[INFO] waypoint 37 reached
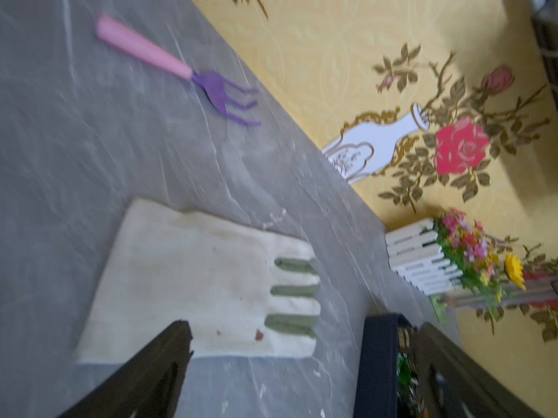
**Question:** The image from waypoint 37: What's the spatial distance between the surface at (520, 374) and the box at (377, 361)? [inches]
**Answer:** 24.1

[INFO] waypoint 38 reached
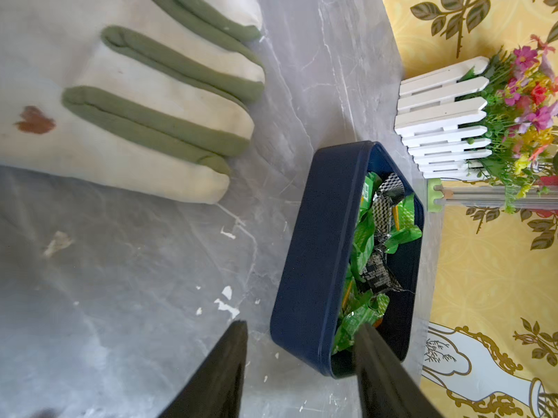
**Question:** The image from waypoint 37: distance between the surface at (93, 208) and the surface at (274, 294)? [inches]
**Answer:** 7.9

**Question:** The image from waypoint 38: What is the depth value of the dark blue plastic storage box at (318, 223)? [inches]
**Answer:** 7.9

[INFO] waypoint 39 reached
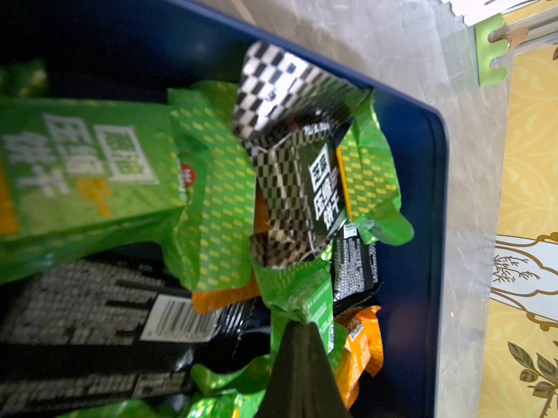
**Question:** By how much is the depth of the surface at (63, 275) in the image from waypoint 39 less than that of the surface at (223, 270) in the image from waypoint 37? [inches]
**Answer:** 7.4

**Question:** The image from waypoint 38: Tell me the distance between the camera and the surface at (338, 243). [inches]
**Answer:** 7.1

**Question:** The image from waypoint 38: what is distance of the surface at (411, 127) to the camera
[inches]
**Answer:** 14.2

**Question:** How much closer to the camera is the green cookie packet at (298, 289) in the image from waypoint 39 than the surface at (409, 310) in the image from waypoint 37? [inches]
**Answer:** 17.5

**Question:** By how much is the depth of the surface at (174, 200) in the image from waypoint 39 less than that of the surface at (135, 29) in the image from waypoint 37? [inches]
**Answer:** 9.6

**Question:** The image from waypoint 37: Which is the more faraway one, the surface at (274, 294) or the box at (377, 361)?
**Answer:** box at (377, 361)

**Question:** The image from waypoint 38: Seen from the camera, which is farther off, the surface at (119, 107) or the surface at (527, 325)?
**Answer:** surface at (527, 325)

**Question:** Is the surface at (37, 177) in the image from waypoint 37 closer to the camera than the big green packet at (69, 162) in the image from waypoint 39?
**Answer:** no

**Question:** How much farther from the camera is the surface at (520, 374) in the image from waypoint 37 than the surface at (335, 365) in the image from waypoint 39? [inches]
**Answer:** 18.7

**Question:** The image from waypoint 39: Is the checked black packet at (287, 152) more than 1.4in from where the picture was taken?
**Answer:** yes

